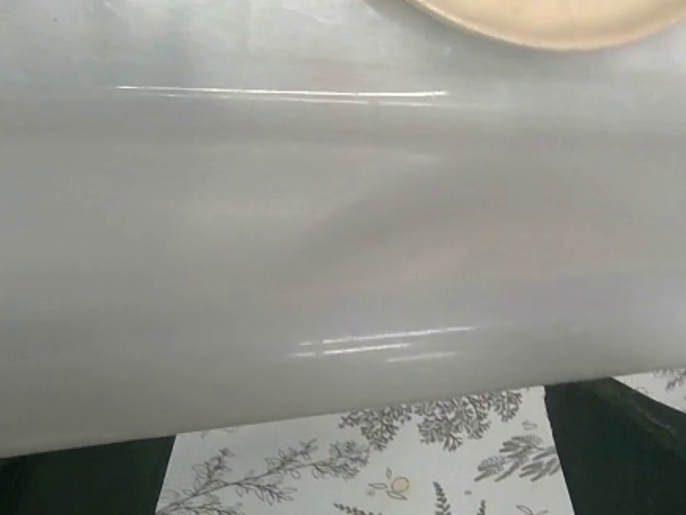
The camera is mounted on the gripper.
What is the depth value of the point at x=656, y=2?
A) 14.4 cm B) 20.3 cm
B
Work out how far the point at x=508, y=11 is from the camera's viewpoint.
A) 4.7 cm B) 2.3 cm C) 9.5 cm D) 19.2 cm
D
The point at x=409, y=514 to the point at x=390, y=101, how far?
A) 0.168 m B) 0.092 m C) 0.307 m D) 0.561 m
A
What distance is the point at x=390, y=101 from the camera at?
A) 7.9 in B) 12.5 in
A
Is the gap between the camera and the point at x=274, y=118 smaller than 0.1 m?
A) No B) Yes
A
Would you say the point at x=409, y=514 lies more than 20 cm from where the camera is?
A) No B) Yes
B
